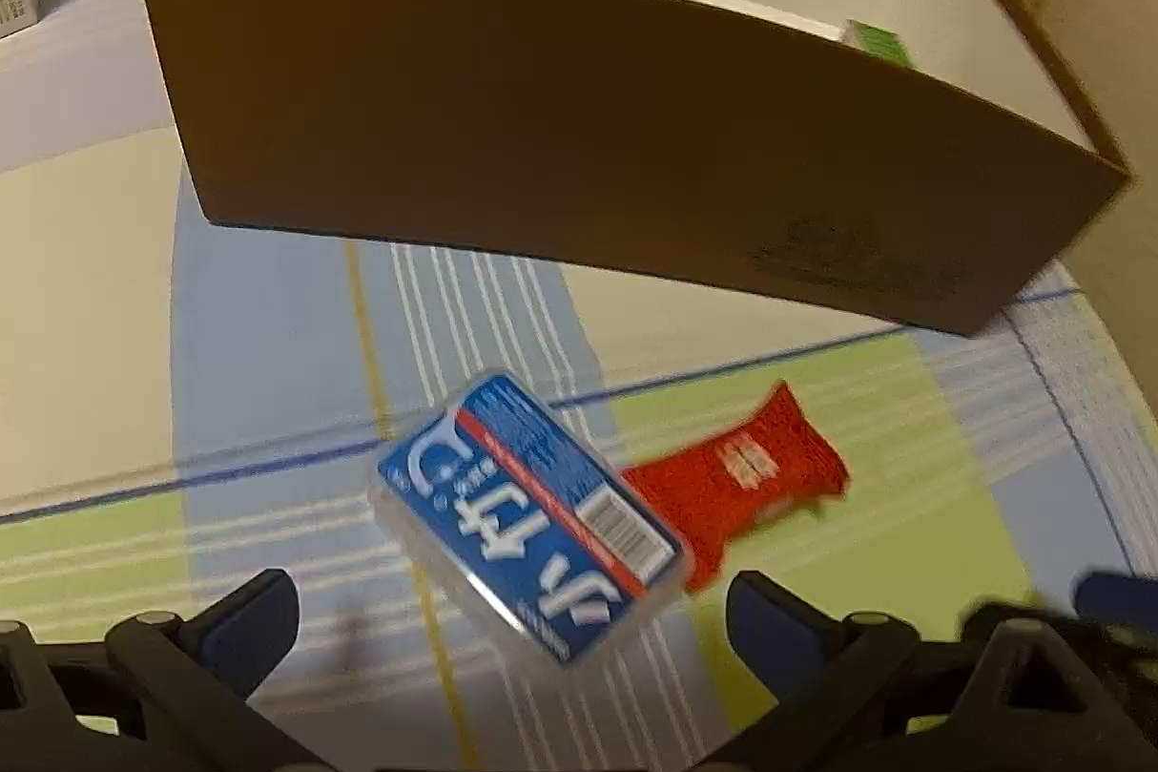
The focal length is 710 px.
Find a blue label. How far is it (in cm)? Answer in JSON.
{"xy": [527, 514], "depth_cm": 18.8}
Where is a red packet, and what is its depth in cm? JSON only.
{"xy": [738, 481], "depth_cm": 20.7}
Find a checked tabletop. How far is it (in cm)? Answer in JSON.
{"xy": [10, 371], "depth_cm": 21.8}
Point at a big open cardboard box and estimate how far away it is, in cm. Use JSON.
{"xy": [582, 153], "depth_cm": 21.4}
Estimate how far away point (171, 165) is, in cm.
27.0
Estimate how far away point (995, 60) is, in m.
0.253
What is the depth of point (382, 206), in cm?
24.4
